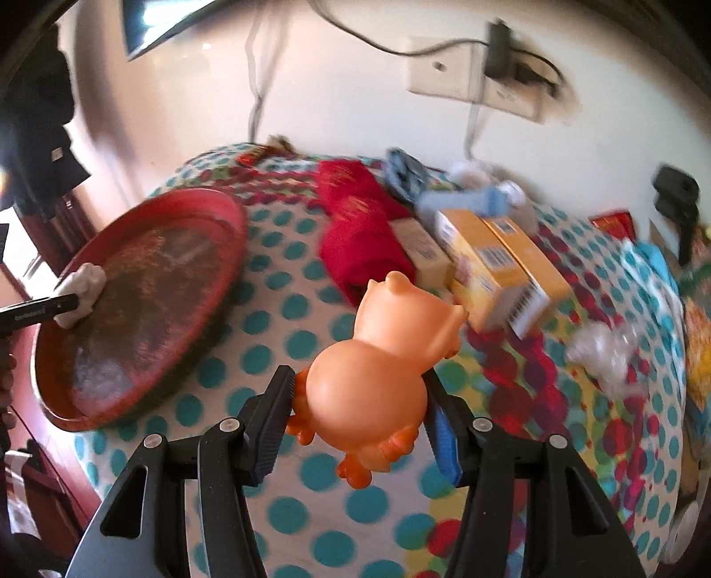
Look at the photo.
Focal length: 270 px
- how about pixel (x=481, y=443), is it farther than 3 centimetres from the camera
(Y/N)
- Y.
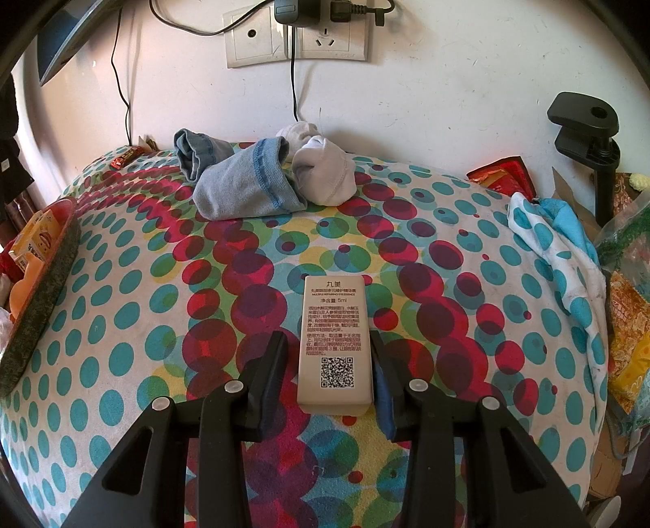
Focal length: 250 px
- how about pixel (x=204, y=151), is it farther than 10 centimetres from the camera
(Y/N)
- Y.
